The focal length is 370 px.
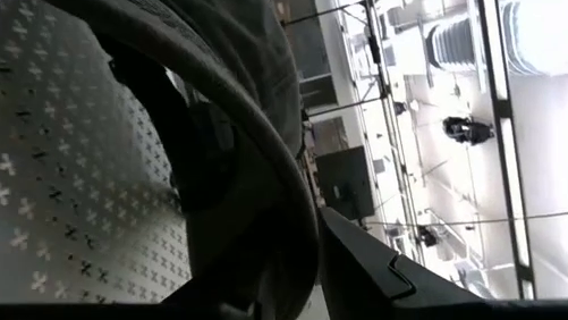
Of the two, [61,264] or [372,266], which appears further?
[61,264]

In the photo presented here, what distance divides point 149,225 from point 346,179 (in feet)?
9.633

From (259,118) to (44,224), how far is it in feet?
0.328

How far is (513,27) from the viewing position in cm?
255.2

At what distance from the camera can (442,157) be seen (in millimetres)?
4674

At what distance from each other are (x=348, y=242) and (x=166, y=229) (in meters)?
0.169

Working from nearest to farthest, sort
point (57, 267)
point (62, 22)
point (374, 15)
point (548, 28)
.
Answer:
point (57, 267)
point (62, 22)
point (548, 28)
point (374, 15)

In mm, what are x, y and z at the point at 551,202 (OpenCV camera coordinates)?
(2397, 382, 3365)

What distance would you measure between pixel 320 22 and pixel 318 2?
235 mm

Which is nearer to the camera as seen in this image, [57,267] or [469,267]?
[57,267]

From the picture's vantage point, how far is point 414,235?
487.1cm

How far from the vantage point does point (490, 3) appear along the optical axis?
2281 millimetres

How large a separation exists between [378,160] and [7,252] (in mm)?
4817

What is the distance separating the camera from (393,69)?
15.051 ft

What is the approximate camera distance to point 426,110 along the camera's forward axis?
4608mm

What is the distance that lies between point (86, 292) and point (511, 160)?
9.301 feet

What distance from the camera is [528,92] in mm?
3307

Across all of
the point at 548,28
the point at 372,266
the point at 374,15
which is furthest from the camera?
the point at 374,15

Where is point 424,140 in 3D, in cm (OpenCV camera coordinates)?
(175.2, -24.8, 467.0)

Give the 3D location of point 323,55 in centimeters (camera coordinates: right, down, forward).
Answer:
(49.1, -130.7, 463.4)

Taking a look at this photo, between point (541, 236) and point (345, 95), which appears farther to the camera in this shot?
point (345, 95)

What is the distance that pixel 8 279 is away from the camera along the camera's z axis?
0.111m

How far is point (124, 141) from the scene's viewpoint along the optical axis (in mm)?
200
